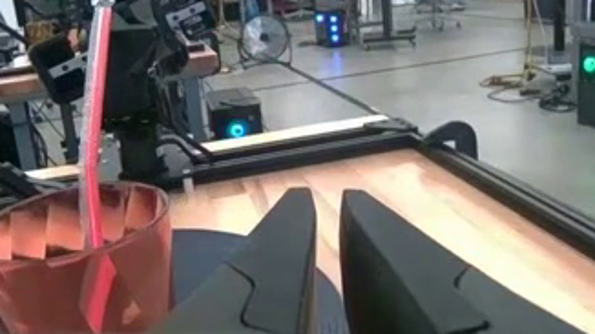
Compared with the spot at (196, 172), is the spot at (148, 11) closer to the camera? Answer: yes
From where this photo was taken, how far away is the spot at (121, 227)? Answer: roughly 305 millimeters
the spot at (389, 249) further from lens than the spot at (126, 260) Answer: no
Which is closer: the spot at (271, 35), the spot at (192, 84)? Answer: the spot at (192, 84)
